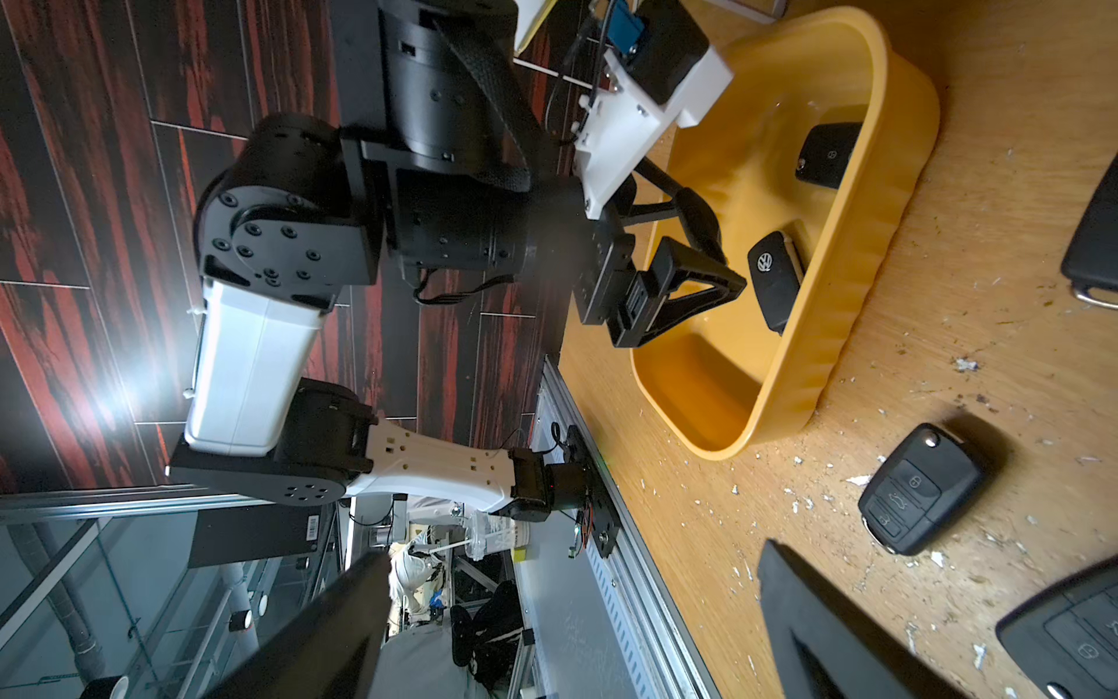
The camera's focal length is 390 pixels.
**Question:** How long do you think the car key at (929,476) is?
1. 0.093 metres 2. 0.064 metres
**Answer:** 2

